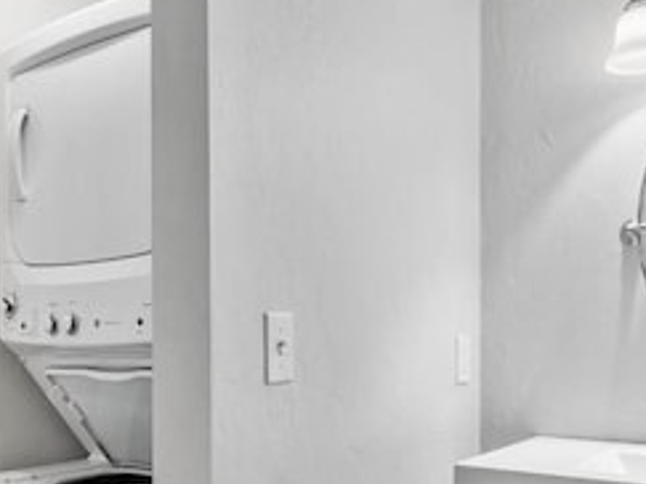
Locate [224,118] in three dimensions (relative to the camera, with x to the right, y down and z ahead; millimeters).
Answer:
(-148, -179, 1269)

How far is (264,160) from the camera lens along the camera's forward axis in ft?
4.46

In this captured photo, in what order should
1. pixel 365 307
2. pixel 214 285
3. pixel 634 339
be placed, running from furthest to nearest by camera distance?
pixel 634 339, pixel 365 307, pixel 214 285

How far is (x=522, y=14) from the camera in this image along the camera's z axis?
84.2 inches

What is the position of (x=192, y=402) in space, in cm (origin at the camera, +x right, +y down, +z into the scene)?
(-19, 24, 120)

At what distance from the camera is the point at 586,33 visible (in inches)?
81.0

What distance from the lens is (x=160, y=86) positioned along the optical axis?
129 cm

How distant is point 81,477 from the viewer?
6.00ft

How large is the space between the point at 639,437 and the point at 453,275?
0.56 meters

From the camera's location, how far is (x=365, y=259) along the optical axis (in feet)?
5.32

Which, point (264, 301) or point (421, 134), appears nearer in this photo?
point (264, 301)

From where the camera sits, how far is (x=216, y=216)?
4.06ft

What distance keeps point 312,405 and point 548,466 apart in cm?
48

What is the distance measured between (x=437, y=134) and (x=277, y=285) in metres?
0.74

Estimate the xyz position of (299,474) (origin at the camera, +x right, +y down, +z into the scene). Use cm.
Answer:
(-4, 40, 139)

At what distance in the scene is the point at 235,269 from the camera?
127 centimetres

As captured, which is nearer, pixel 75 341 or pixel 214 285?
pixel 214 285

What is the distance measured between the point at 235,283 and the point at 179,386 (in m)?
0.18

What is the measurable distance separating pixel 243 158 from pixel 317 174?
22cm

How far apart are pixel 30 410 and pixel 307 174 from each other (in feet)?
3.66

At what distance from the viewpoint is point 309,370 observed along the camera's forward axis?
4.70 ft

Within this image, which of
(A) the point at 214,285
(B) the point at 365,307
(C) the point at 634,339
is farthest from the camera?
(C) the point at 634,339

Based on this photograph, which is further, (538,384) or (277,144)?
(538,384)
